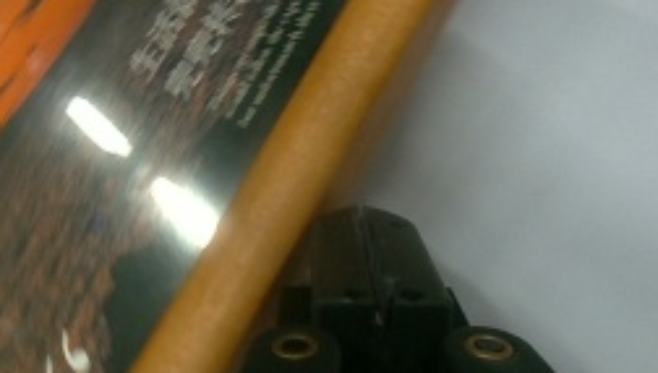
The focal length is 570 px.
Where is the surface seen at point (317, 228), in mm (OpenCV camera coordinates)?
(-2, 8, 101)

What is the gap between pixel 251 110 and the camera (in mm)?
104

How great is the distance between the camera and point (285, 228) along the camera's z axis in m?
0.10

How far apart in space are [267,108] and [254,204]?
0.061ft

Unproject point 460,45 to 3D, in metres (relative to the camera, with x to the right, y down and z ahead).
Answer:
(0.035, -0.038, 0.159)

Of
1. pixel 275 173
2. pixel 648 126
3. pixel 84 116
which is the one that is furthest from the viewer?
pixel 648 126

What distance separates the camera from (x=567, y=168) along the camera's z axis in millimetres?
139

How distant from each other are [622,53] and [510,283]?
2.93 inches

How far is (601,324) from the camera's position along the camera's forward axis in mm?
121

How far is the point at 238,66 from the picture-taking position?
109mm

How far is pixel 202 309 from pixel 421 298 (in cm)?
3.7

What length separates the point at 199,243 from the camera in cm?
9.6

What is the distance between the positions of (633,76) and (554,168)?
3.7 cm

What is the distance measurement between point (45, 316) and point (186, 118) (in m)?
0.04

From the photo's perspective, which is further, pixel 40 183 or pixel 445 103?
pixel 445 103

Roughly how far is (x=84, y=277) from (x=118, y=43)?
0.05 metres

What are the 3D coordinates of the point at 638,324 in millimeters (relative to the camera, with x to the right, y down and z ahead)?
(65, 29, 120)

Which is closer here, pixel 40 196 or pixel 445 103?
pixel 40 196

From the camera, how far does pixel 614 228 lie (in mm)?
131

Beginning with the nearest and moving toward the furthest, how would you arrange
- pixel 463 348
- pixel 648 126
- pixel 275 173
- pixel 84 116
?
pixel 463 348
pixel 275 173
pixel 84 116
pixel 648 126

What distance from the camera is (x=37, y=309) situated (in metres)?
0.10

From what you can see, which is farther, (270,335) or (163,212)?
(163,212)

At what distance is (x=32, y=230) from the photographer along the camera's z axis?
0.361 ft
